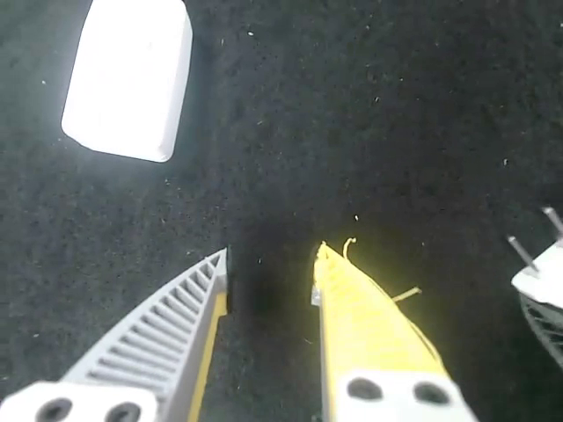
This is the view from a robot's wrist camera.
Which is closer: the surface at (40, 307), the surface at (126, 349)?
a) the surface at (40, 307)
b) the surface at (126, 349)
b)
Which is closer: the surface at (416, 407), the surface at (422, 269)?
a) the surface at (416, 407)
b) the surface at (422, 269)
a)
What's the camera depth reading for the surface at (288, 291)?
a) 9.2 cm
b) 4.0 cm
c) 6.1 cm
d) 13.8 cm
d)
